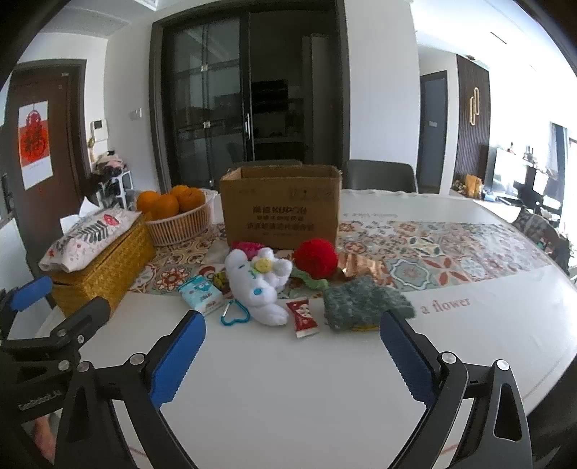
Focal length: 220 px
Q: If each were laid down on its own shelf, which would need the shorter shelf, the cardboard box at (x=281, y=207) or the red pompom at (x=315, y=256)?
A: The red pompom.
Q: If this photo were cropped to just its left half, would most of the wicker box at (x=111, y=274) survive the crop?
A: Yes.
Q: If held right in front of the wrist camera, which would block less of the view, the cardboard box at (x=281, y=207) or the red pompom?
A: The red pompom.
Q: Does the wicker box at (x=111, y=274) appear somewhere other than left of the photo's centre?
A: No.
